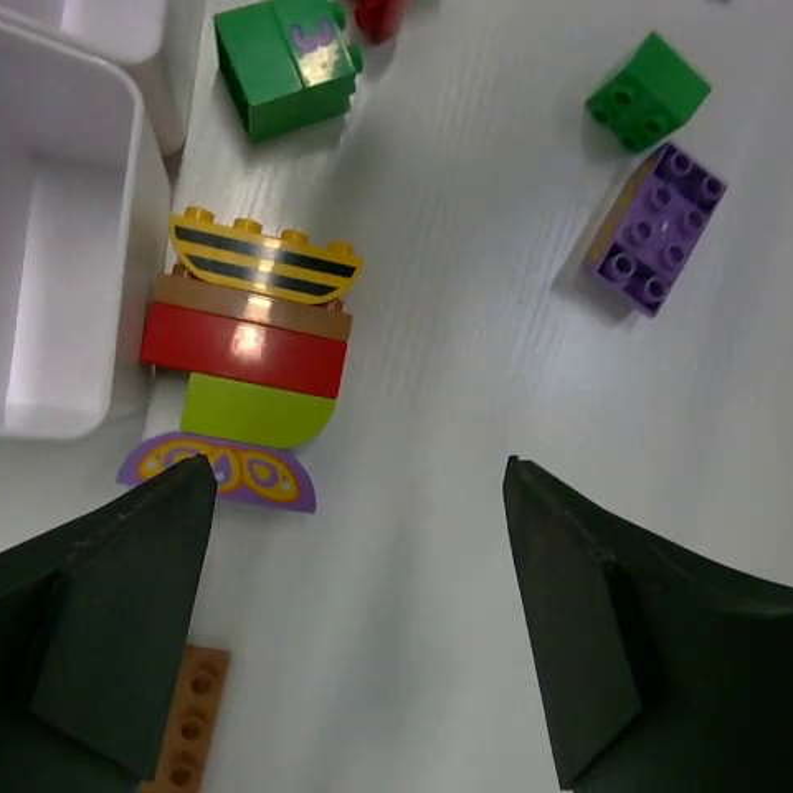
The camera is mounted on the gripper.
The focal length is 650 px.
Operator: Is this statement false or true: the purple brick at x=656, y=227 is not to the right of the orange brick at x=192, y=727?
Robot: false
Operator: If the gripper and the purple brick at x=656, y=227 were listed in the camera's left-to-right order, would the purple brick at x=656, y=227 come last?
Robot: yes
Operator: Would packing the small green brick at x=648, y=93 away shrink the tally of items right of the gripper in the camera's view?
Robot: yes
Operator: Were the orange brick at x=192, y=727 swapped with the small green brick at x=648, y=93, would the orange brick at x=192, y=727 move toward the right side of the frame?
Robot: yes
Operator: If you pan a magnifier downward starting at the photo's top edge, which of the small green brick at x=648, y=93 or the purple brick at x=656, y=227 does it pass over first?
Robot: the small green brick
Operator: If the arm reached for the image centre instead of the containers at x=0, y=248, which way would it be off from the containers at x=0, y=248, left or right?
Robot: right
